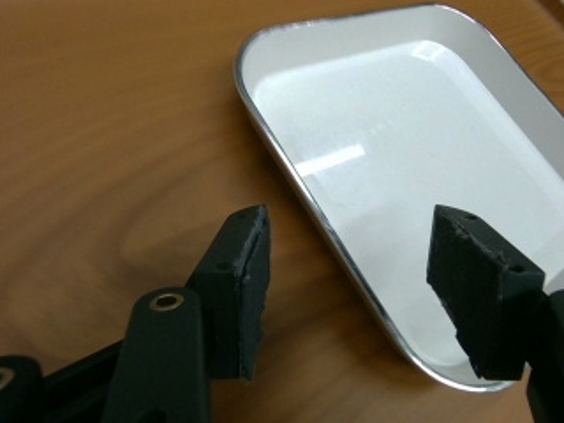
### Find the distance between the dish near (420, 140) and the camera. Answer in meters. No need to be exact. Use a full sentence.
Seen from the camera, the dish near (420, 140) lies at a depth of 0.18 meters.

### How far is the spot at (483, 73) to the tray near (422, 175)? Answer in meters. No need to be exact. Use a full sentence.
The distance of the spot at (483, 73) from the tray near (422, 175) is about 0.08 meters.

### Tell me the distance between the dish near (420, 140) and the spot at (32, 399). Answer in meters. No need to be exact. Use a full sentence.
distance from the dish near (420, 140) to the spot at (32, 399) is roughly 0.17 meters

### Seen from the camera, which is farther off, the spot at (228, 194) or the spot at (300, 94)? Use a full sentence.
Given the spot at (228, 194) and the spot at (300, 94), the farther one from the lens is the spot at (300, 94).

### Give an estimate of the distance between the spot at (300, 94) and the spot at (244, 325). Answer in meters. No need to be exact. Use a full sentence.
The spot at (300, 94) and the spot at (244, 325) sit about 0.12 meters from each other.

### What's the spatial distance between the spot at (228, 194) and the spot at (171, 94)? Answer in meters. No need to be exact. Use a full sentence.
The estimated distance from the spot at (171, 94) to the spot at (228, 194) is 0.05 meters.

